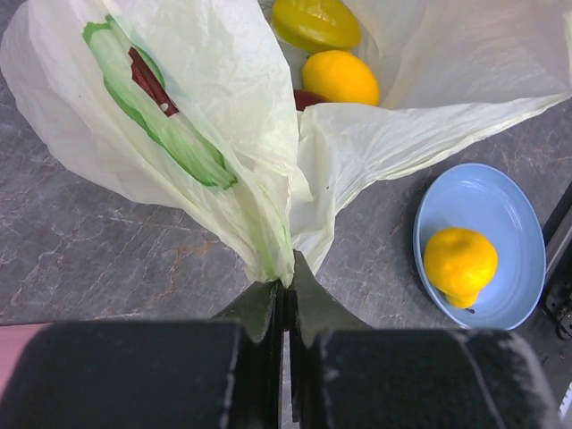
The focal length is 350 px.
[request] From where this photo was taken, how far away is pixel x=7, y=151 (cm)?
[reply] 28.1 cm, roughly.
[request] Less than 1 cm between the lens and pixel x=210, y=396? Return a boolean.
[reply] false
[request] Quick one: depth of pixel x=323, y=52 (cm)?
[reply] It's 34.9 cm away.
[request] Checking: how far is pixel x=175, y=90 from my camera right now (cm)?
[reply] That's 11.6 cm.
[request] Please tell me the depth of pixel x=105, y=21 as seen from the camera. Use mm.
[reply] 116 mm, roughly.
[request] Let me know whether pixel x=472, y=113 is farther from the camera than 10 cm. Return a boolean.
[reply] true
